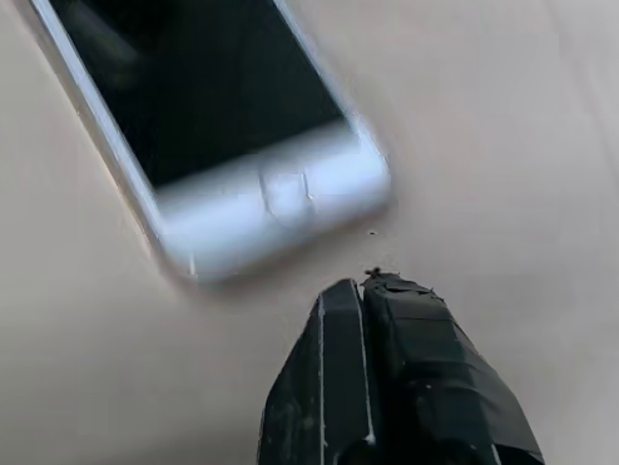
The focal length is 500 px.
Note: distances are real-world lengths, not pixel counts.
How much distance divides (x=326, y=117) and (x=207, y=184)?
0.036m

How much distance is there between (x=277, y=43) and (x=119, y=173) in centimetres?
5.1

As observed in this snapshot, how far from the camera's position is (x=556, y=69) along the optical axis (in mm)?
160

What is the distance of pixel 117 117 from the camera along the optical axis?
10.7cm

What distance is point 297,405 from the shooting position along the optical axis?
60mm

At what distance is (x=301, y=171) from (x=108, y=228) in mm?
44

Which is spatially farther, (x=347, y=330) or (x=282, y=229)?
(x=282, y=229)

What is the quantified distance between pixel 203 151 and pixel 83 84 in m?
0.029

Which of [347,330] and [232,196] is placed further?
[232,196]

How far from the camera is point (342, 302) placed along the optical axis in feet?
0.256

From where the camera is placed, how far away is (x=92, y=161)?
0.105m

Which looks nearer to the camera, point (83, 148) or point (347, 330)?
point (347, 330)

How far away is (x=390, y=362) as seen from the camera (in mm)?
66

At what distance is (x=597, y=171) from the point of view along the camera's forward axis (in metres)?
0.152

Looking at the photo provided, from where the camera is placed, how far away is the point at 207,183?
107 mm

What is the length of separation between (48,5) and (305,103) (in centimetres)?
6.1

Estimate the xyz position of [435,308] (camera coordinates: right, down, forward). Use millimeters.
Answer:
(19, 12, 74)

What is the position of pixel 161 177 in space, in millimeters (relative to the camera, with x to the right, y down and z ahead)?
(-31, -12, 105)

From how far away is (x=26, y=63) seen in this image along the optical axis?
0.354 feet

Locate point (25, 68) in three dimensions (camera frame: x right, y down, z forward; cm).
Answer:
(-6.1, -3.5, 10.8)
